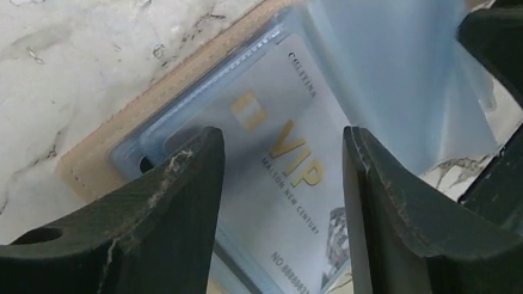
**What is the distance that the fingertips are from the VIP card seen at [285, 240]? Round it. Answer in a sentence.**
The VIP card seen at [285, 240] lies roughly 5 centimeters from the fingertips.

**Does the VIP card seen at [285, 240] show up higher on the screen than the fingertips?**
No.

